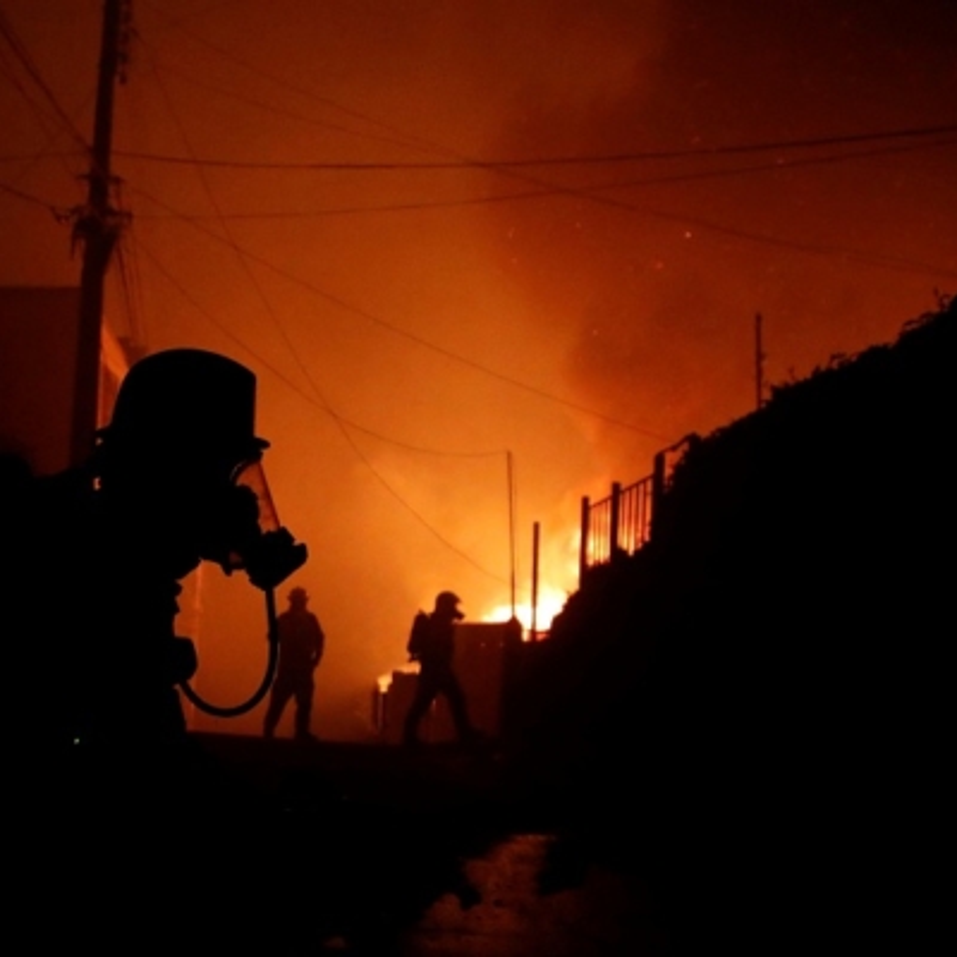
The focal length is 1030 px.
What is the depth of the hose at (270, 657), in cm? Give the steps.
Endpoints: (275, 594), (182, 694)
Real span ≈ 30.9 cm
Span in pixels = √((275 − 182)² + (694 − 594)²) = 137 px
Distance = focal length × real span ÷ span in pixels = 1030 × 30.9 ÷ 137 = 232.3 cm
